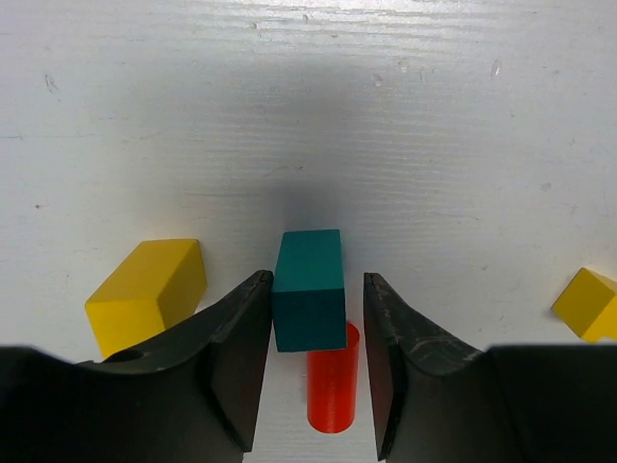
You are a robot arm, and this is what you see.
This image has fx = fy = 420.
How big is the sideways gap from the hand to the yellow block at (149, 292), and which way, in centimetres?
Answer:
left: 5.6
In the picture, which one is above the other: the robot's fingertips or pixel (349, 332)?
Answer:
the robot's fingertips
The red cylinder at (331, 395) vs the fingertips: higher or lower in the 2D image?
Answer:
lower
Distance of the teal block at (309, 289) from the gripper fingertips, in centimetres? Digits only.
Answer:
1.2
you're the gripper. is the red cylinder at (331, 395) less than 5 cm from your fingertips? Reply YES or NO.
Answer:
NO
